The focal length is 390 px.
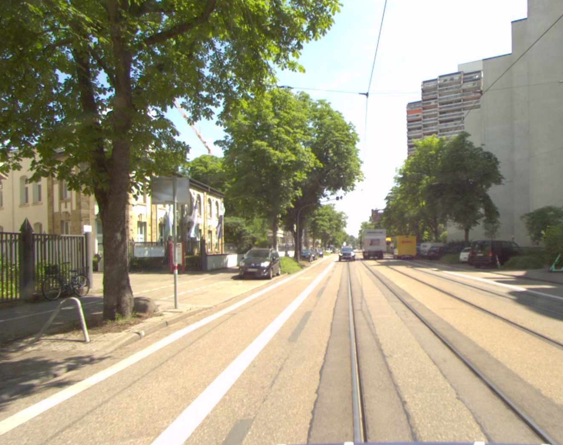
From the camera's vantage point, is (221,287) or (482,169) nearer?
(221,287)

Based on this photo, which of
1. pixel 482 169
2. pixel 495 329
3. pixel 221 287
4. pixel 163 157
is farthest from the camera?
pixel 482 169

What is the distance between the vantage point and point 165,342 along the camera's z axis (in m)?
7.67

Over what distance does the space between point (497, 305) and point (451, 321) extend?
8.70 ft

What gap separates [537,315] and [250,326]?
6.58 meters

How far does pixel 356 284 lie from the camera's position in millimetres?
16233

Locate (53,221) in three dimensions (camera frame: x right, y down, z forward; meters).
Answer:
(-15.06, 0.11, 29.74)

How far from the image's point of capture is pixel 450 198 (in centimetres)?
3605

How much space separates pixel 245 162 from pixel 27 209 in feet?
57.0

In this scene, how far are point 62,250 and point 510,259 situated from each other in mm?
23758

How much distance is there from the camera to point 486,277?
18246 millimetres

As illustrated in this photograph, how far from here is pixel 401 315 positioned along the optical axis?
872 centimetres

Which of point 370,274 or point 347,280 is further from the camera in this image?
point 370,274

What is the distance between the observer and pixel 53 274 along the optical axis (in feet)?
41.2

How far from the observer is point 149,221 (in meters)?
31.2

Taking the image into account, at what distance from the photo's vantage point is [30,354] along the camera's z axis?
717 centimetres

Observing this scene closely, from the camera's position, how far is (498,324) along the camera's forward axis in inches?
283

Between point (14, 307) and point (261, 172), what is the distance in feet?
49.2

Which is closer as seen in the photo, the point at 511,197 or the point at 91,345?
the point at 91,345

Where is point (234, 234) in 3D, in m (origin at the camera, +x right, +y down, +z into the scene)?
(-5.98, 1.83, 57.00)

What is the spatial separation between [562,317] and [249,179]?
62.9ft

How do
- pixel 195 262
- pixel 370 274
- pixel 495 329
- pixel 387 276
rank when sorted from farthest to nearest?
pixel 195 262 > pixel 370 274 > pixel 387 276 > pixel 495 329

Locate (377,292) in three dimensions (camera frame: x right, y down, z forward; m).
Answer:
(3.48, 2.49, 13.21)
